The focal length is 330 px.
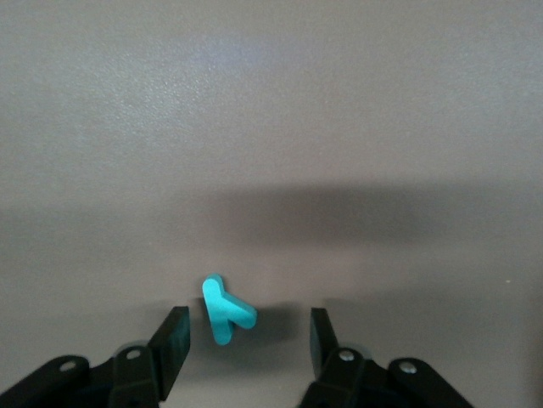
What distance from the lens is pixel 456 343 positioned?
0.172m

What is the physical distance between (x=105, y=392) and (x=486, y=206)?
0.179 m

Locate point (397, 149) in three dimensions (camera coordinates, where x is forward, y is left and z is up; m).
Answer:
(0.158, -0.060, 0.027)

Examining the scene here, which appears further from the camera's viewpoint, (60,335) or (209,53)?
(60,335)

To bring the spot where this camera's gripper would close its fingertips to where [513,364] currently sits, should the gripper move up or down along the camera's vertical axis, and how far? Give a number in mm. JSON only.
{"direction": "down", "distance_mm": 25}

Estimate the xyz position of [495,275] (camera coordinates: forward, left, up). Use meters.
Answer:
(0.167, -0.114, -0.036)

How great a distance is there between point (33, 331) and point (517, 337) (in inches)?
10.07

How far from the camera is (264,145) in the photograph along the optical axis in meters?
0.158

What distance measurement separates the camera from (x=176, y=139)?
158 millimetres

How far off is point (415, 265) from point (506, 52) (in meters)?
0.109

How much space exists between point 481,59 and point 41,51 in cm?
20.6

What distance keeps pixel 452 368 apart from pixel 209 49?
20.4 centimetres

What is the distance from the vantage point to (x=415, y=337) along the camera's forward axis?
172 millimetres

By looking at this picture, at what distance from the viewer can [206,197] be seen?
16.2cm

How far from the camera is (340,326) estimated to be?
0.171 meters

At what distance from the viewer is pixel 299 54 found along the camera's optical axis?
15.2 centimetres

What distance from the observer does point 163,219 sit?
0.536 feet

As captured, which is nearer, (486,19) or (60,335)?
(486,19)

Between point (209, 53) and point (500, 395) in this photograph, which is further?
point (500, 395)

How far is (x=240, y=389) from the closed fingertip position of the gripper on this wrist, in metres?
0.043

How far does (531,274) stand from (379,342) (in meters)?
0.085

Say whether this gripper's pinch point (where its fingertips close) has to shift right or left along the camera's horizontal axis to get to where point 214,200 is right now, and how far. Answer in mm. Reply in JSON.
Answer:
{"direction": "left", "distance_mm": 18}

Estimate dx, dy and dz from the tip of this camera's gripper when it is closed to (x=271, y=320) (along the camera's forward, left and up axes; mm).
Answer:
(7, -10, 0)

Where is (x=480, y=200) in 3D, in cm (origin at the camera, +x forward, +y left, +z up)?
(16.1, -10.3, 0.3)

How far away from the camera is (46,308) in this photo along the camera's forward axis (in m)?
0.170
